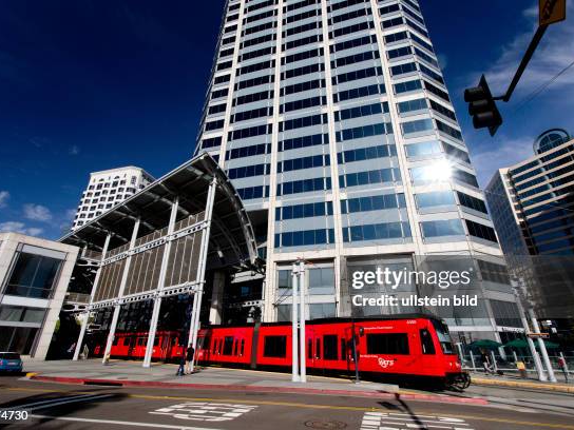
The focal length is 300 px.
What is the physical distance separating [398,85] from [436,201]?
18229mm

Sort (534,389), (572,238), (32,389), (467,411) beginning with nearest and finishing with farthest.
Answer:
(467,411)
(32,389)
(534,389)
(572,238)

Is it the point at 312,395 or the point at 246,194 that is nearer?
the point at 312,395

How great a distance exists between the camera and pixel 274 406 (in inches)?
360

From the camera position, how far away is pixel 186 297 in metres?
36.9

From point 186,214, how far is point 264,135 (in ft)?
58.2

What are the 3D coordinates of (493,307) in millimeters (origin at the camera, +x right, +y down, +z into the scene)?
(19947, 8930, 29710)

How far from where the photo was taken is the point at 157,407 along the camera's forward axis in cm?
831

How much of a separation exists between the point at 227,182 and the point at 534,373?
2849 cm

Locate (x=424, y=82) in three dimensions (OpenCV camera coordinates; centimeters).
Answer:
(1852, -1785, 4118)

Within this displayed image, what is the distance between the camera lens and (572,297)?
1840 cm

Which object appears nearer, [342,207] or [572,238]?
[342,207]

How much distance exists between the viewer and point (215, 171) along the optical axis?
25.3 m

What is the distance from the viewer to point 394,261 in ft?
106

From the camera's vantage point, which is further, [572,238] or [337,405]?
[572,238]

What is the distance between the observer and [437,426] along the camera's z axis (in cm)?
717

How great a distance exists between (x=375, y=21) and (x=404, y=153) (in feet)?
82.7

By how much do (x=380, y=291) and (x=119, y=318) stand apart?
37435 mm

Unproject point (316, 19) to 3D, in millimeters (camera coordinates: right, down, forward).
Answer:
(4936, -33528, 51995)

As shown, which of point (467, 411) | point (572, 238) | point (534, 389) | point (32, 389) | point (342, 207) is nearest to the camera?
point (467, 411)

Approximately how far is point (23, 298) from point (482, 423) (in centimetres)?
3241

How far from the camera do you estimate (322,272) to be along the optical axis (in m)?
33.6

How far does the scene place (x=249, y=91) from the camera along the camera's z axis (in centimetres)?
4886
